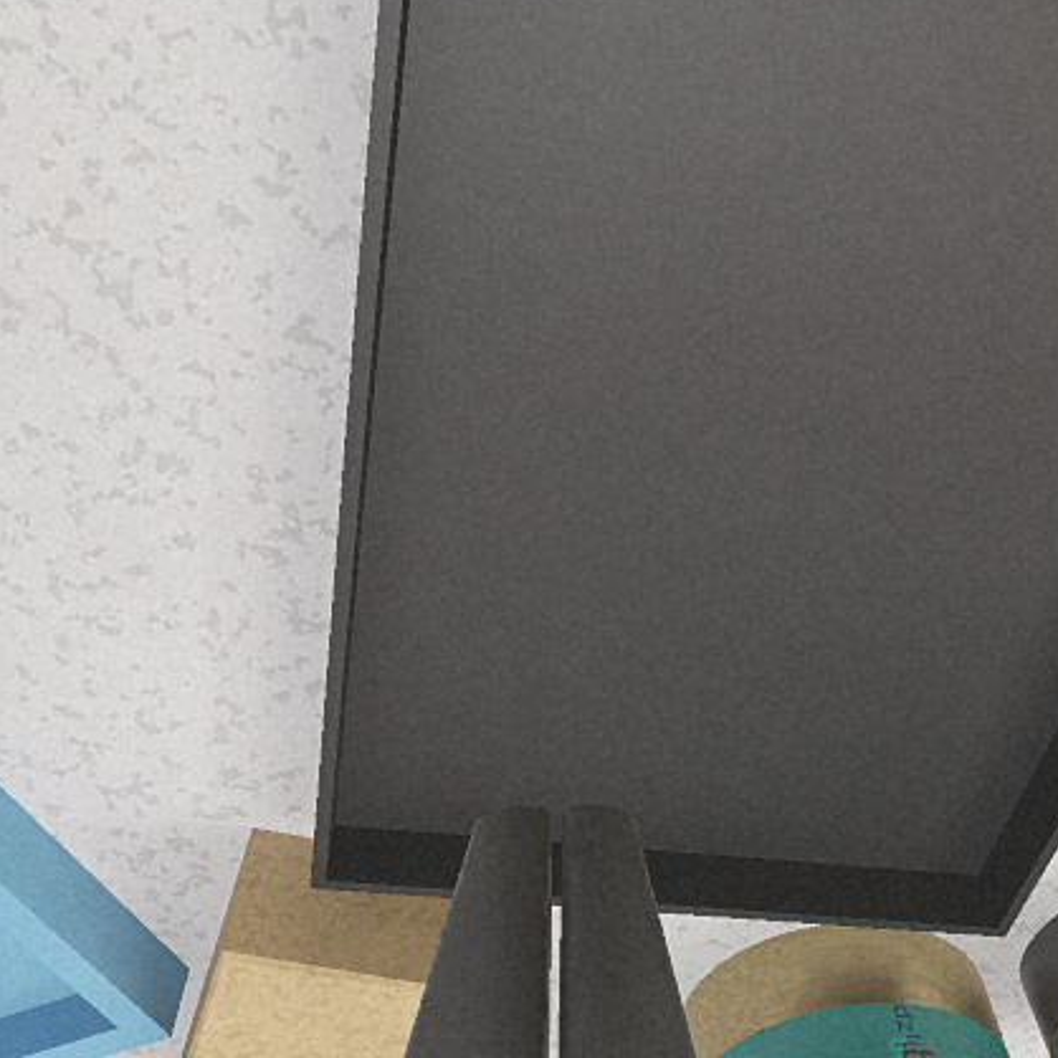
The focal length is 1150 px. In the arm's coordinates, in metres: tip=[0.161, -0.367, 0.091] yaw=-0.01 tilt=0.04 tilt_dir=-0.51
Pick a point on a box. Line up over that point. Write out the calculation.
Box: pixel (312, 963)
Spot straight below the gripper: (548, 469)
Offset right in the picture ≈ -0.036 m
Offset up in the picture ≈ -0.070 m
Picture right, in the arm's axes = (cos(yaw), sin(yaw)) = (cos(-0.01), sin(-0.01)) = (1.000, -0.010)
Picture up, in the arm's axes = (-sin(yaw), cos(yaw)) = (0.010, 1.000)
Move = offset right * picture right + offset up * picture up = -0.036 * (1.000, -0.010) + (-0.070) * (0.010, 1.000) = (-0.037, -0.070) m
New position = tip + move = (0.161, -0.367) + (-0.037, -0.070) = (0.124, -0.437) m
Distance to move = sqrt((-0.037)^2 + (-0.070)^2) = 0.079 m
Lined up before moving (within 0.02 m)? 0.079 >= 0.02, so no
